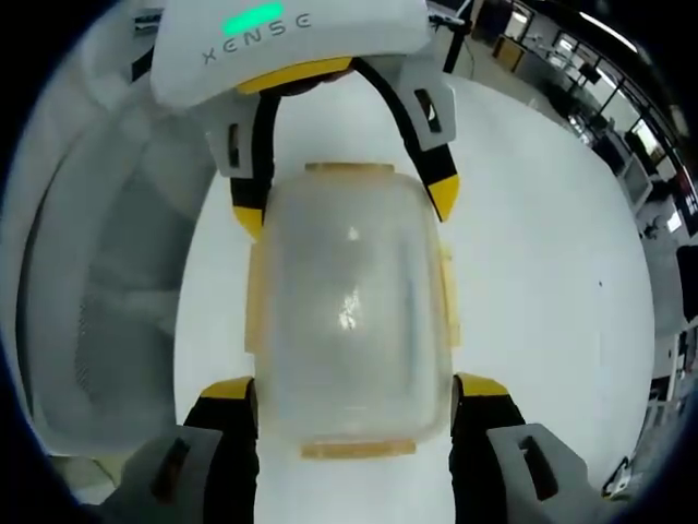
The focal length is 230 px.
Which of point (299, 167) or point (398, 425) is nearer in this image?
point (398, 425)

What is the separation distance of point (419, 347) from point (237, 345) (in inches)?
5.77

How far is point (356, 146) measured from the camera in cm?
24.6

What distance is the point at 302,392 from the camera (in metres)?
0.122

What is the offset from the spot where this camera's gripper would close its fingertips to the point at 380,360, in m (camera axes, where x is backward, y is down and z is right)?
(-0.002, -0.001, 0.005)

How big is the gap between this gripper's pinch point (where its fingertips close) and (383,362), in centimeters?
0.7

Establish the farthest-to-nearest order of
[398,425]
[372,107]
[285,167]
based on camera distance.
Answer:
1. [372,107]
2. [285,167]
3. [398,425]

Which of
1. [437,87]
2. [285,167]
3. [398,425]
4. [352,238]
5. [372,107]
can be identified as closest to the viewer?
[437,87]

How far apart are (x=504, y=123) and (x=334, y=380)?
497 mm

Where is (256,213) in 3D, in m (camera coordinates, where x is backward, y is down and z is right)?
(-0.139, -0.036, -0.063)

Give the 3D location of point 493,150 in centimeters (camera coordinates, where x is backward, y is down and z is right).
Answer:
(-27.1, -18.2, 21.5)

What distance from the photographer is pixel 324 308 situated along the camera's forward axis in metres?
0.138

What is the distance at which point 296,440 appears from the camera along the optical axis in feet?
0.356

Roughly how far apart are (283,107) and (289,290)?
0.970 feet

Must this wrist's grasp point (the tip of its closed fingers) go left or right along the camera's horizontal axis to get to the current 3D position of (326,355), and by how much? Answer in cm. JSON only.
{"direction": "left", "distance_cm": 2.7}

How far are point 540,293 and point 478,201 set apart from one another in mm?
133

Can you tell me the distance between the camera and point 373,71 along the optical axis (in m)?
0.074

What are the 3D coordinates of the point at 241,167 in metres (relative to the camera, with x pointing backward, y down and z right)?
(-0.112, -0.058, -0.064)

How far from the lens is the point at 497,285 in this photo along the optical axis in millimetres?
202

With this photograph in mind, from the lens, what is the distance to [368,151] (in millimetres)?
244

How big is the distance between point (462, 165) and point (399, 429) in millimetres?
290

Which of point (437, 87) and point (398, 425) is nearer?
point (437, 87)

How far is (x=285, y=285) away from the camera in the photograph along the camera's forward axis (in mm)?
140

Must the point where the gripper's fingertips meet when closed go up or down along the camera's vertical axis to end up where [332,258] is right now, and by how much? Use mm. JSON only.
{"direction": "up", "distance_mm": 62}

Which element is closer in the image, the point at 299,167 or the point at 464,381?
the point at 464,381

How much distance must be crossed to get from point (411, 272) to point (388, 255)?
0.018 m

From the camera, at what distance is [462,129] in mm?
280
